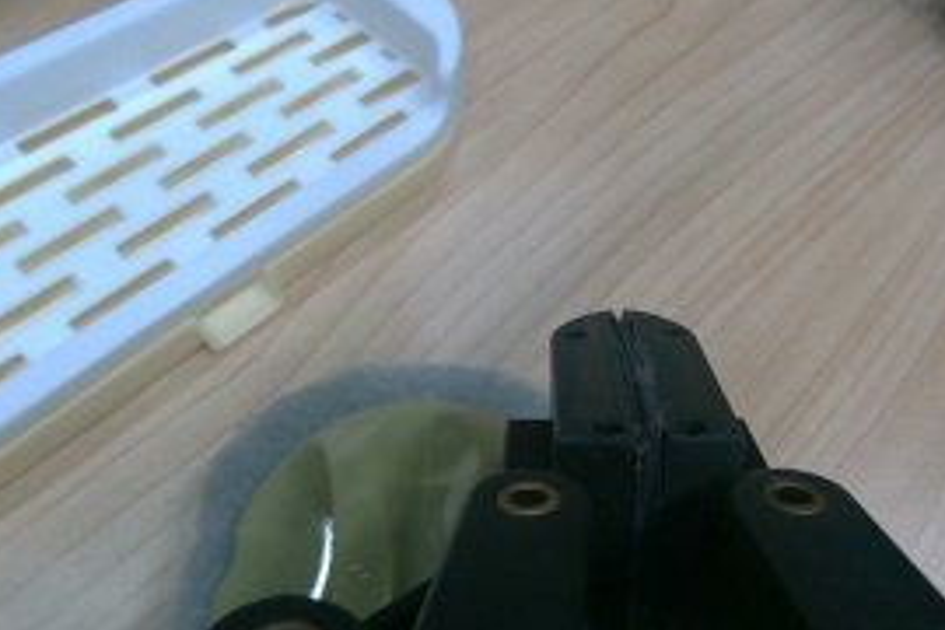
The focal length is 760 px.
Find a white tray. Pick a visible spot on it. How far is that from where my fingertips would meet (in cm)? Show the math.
Where the fingertips would meet: at (614, 367), depth ≈ 11.2 cm
White tray: at (120, 197), depth ≈ 16.1 cm
Forward = object depth - fingertip depth = 16.1 - 11.2 = 4.9 cm
Right of the fingertips ≈ -10.0 cm
Down from the fingertips ≈ -3.5 cm
Distance = √(forward² + right² + down²) = √(4.9² + (-10.0)² + (-3.5)²) = 11.7 cm
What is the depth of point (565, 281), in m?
0.182
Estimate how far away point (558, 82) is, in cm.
21.3
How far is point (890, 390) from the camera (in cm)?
18.1
